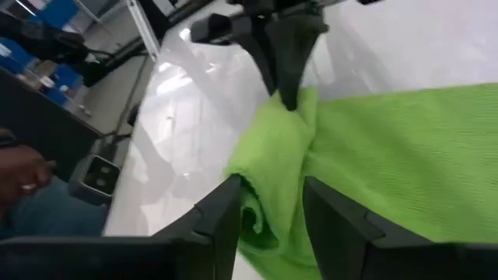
[INFO] the green cloth @ (400,148) along-axis offset from the gripper tips: 59 millimeters
[INFO] sideways move to the green cloth @ (400,148): 91 millimeters right
